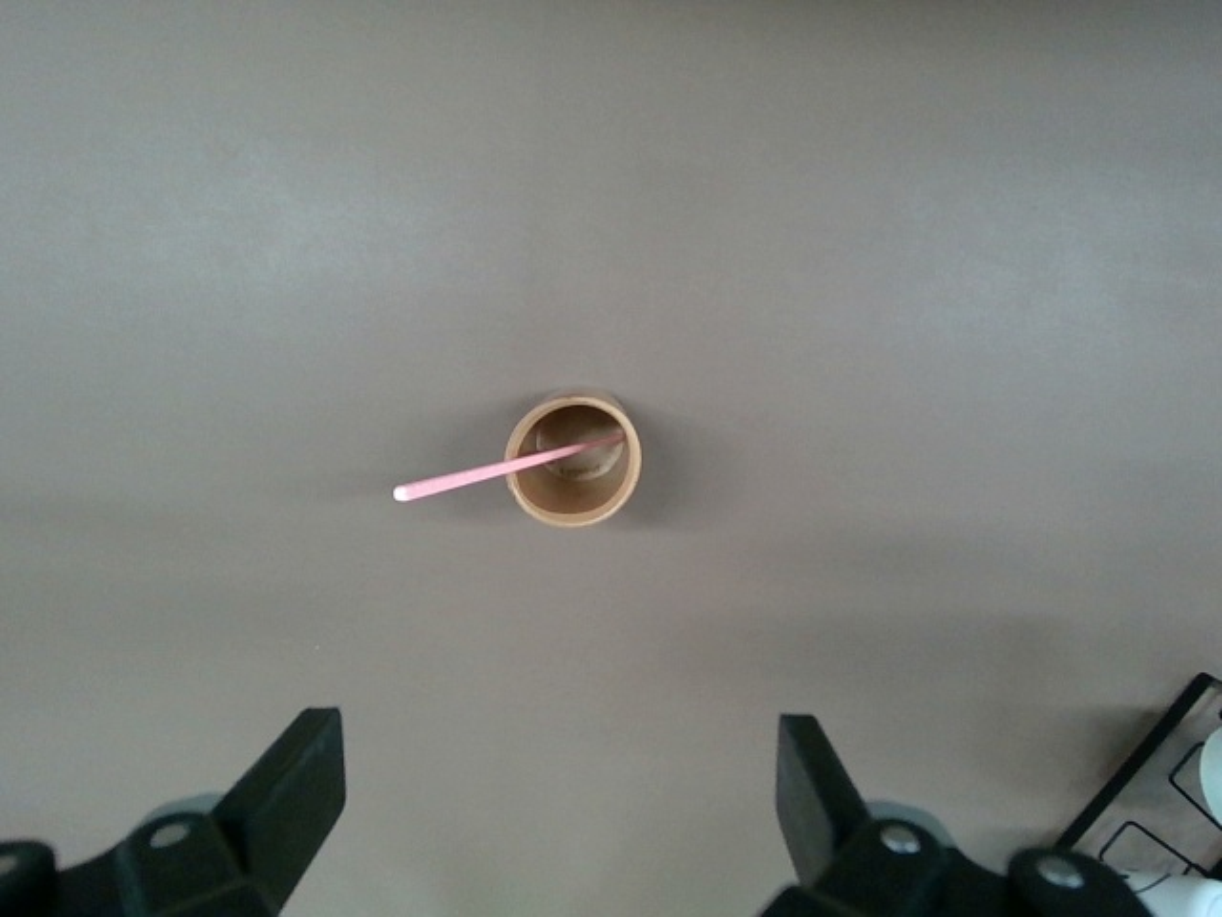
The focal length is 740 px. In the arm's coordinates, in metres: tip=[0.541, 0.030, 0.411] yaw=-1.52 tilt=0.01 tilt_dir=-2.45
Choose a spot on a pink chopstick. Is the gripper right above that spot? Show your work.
Pink chopstick: pixel (434, 486)
Spot straight below the gripper: (593, 477)
Gap right in the image ≈ -0.079 m
Gap up in the image ≈ 0.022 m
Image right, in the arm's axes = (cos(yaw), sin(yaw)) = (cos(-1.52), sin(-1.52)) = (0.051, -0.999)
Image up, in the arm's axes = (-sin(yaw), cos(yaw)) = (0.999, 0.051)
Move = gap right * image right + gap up * image up = -0.079 * (0.051, -0.999) + 0.022 * (0.999, 0.051) = (0.018, 0.080) m
Goal = tip + move = (0.541, 0.030) + (0.018, 0.080) = (0.559, 0.110) m
Length of the move = sqrt(0.018^2 + 0.080^2) = 0.082 m
Lined up (within 0.02 m)? 0.082 >= 0.02, so no
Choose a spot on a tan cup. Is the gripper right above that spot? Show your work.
Tan cup: pixel (566, 497)
Spot straight below the gripper: (593, 477)
Gap right in the image ≈ -0.018 m
Gap up in the image ≈ -0.007 m
Image right, in the arm's axes = (cos(yaw), sin(yaw)) = (cos(-1.52), sin(-1.52)) = (0.051, -0.999)
Image up, in the arm's axes = (-sin(yaw), cos(yaw)) = (0.999, 0.051)
Move = gap right * image right + gap up * image up = -0.018 * (0.051, -0.999) + (-0.007) * (0.999, 0.051) = (-0.008, 0.018) m
Goal = tip + move = (0.541, 0.030) + (-0.008, 0.018) = (0.533, 0.048) m
Length of the move = sqrt((-0.008)^2 + 0.018^2) = 0.01970 m
Lined up (within 0.02 m)? 0.01970 < 0.02, so yes
